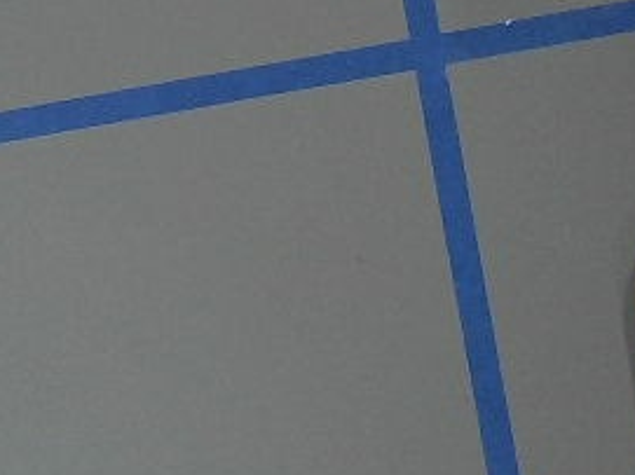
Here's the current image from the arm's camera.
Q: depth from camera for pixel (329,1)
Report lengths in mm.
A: Looks like 347 millimetres.
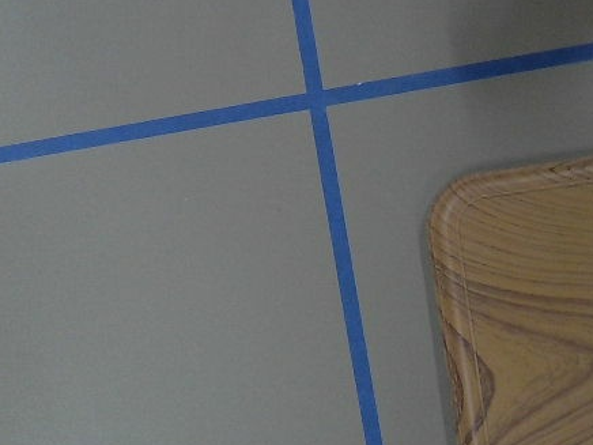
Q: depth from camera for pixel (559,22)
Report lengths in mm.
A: Looks like 385 millimetres.
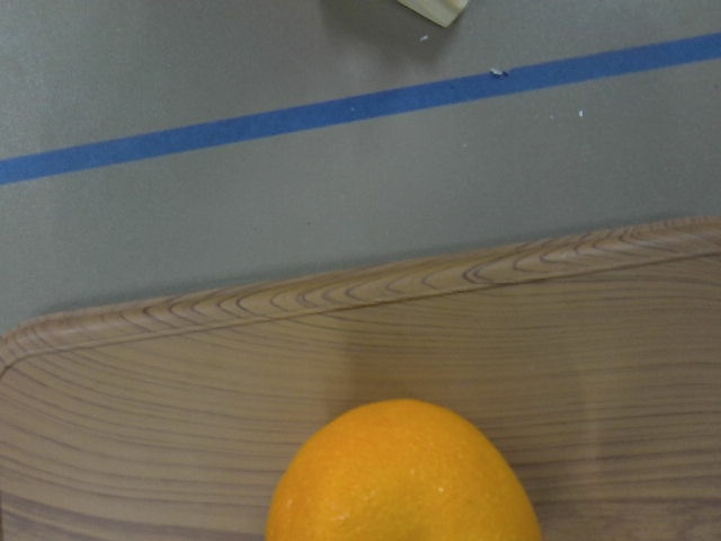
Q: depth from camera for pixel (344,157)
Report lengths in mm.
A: Looks like 204 millimetres.
